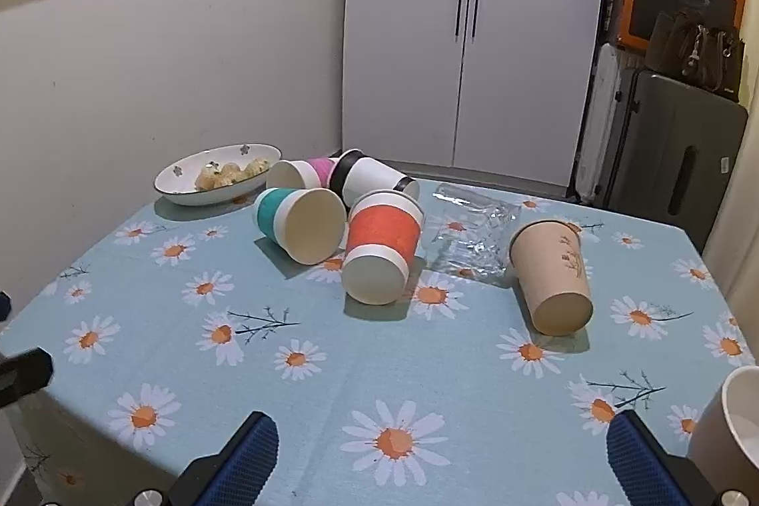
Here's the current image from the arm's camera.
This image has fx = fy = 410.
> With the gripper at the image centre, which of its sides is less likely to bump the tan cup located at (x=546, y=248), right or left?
left
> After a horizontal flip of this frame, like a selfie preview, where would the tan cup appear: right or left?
left
